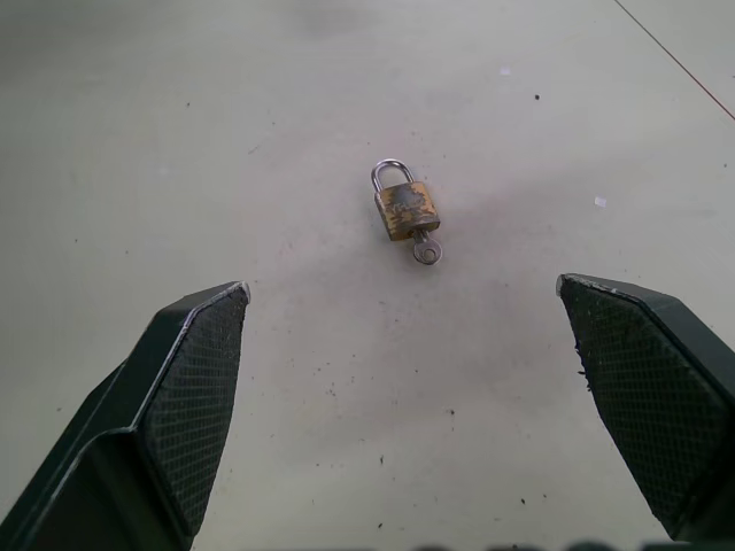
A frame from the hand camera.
The direct distance between the surface at [314, 193] and the key seen at [425, 250] works out to 61 mm.
The direct distance between the surface at [370, 216] and the padlock seen at [405, 209] works out to 18 mm.
The direct distance between the surface at [652, 406] and the surface at [182, 382] works out to 73 mm.
The direct distance between the surface at [366, 319] and the surface at [433, 371] works out to 34 mm.
Checking the padlock seen at [405, 209] against the surface at [182, 382], the farther from the camera turns out to be the padlock seen at [405, 209].
From the lens, the key seen at [425, 250] is about 200 mm away.
Measured from the camera, the surface at [314, 193] is 217 mm away.
Along the camera's viewing axis, the surface at [433, 371] is 174 mm out.
